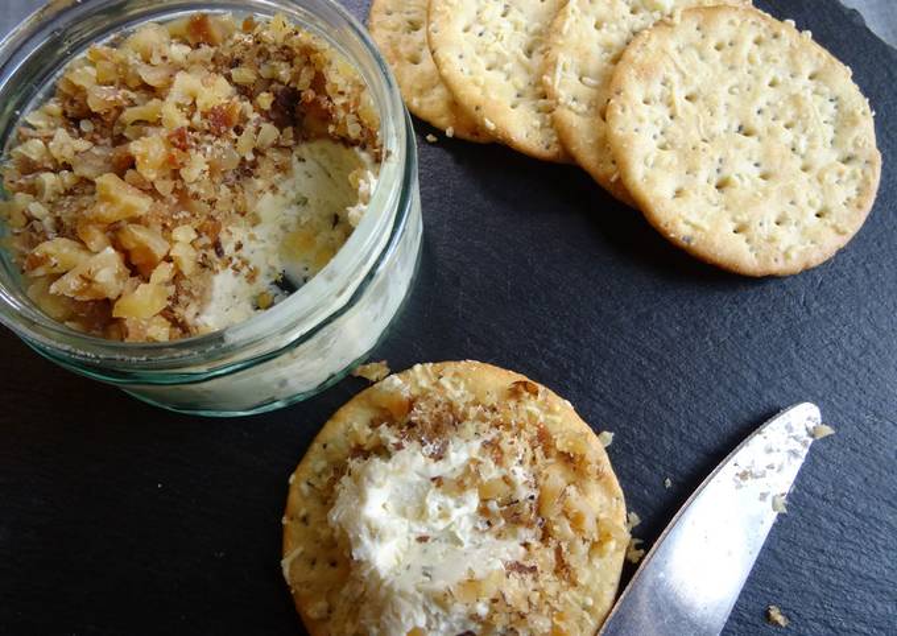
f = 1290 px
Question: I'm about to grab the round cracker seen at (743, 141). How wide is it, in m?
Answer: 0.06

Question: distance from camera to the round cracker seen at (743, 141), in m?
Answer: 0.28

